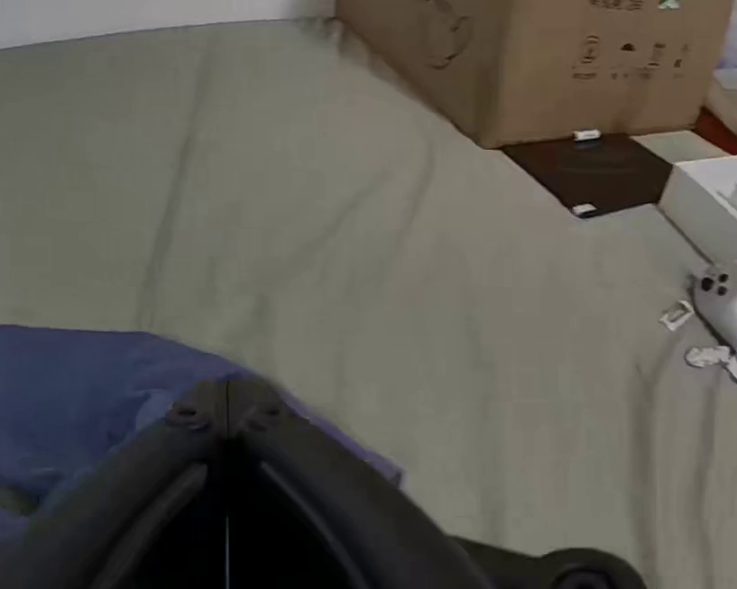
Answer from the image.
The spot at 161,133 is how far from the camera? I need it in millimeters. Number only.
570
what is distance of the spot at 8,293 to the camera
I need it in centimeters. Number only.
36.3
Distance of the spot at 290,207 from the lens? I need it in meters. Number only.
0.502
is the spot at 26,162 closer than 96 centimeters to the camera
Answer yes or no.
yes
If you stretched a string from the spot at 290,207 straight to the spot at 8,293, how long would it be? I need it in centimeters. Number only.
28.2
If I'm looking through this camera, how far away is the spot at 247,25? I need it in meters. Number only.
0.912
